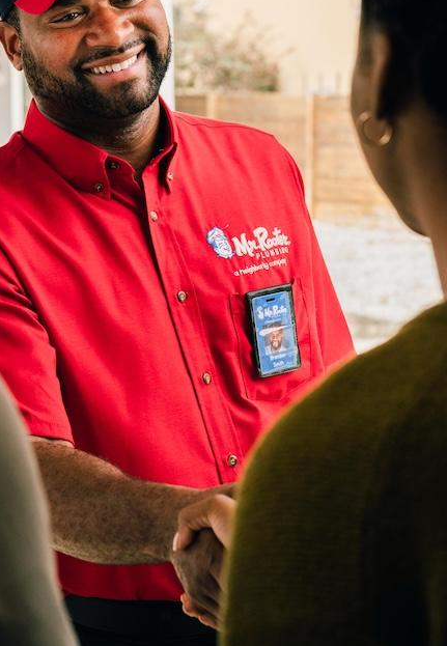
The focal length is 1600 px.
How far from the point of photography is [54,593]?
3.37ft

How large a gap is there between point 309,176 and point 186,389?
14807 millimetres

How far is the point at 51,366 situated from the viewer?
6.90 ft

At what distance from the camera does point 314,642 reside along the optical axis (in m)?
0.95

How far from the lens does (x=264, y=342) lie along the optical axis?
228 centimetres

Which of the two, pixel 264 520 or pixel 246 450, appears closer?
pixel 264 520

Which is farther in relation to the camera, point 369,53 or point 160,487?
point 160,487

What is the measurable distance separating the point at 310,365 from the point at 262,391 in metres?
0.11

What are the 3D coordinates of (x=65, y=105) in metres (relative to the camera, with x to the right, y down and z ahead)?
(-0.23, -0.32, 2.33)

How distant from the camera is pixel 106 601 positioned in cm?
212

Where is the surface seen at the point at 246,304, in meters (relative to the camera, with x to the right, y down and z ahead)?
(0.03, -0.03, 2.28)

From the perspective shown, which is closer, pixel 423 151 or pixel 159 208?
pixel 423 151

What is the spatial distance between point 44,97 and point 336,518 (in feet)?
5.01

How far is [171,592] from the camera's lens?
2125 mm

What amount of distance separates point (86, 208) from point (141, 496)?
467 millimetres

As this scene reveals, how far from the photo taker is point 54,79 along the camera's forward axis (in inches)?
92.7

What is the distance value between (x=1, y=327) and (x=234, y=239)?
0.41 meters

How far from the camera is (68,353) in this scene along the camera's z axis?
2.14m

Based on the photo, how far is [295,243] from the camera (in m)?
2.39

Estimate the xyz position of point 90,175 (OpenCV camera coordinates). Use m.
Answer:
(-0.19, -0.21, 2.29)

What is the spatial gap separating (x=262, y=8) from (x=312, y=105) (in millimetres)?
6377
